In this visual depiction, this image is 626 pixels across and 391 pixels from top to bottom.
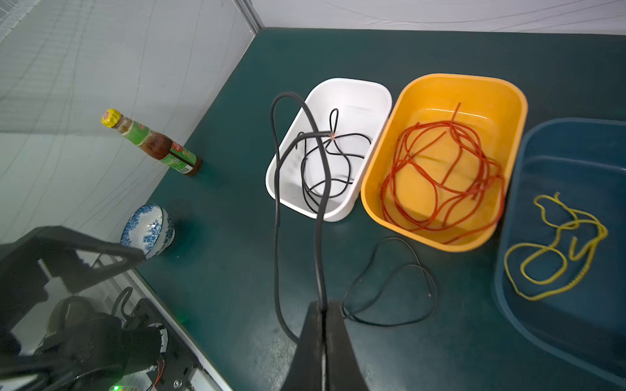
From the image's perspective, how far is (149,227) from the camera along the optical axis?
19.86 inches

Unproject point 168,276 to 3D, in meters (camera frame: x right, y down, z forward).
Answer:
(-0.329, 0.176, 0.464)

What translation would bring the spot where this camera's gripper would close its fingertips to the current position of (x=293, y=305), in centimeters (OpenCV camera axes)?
(-4.8, 12.7, 26.1)

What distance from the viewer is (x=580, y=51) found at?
35.2 cm

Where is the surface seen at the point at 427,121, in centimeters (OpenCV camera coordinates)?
(18.5, -11.2, 39.2)

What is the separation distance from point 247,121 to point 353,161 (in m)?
0.315

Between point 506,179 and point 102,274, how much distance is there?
453 mm

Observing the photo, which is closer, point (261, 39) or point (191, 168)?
point (191, 168)

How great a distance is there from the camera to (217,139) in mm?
577

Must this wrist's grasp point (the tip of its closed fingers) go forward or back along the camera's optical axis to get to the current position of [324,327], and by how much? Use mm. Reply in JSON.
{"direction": "back", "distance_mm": 18}

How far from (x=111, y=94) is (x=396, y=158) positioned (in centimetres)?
63.0

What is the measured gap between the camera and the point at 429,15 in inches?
18.20

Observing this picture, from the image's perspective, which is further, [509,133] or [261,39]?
[261,39]

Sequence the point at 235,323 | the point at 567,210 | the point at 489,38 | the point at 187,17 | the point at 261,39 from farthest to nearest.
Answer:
the point at 261,39 > the point at 187,17 > the point at 489,38 > the point at 235,323 > the point at 567,210

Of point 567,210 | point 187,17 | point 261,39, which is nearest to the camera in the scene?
point 567,210

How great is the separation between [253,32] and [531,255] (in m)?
0.873

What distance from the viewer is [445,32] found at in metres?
0.459

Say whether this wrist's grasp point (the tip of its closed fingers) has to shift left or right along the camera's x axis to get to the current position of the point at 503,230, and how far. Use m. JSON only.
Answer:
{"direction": "right", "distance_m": 0.202}

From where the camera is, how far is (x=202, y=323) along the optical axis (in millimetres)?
397

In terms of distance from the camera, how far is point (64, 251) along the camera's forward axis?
8.01 inches

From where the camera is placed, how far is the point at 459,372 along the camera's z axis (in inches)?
10.27

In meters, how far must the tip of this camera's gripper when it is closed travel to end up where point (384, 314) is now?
0.258

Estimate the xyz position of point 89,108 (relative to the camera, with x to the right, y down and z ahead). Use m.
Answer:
(-0.502, -0.159, 0.468)

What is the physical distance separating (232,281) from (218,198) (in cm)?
18.3

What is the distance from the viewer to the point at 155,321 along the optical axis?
419 mm

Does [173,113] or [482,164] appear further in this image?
[173,113]
